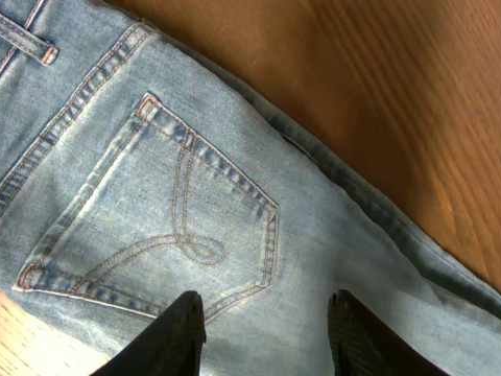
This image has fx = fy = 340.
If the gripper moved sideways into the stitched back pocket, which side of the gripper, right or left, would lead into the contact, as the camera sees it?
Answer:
Left
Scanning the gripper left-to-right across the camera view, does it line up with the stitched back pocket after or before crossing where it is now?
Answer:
Before
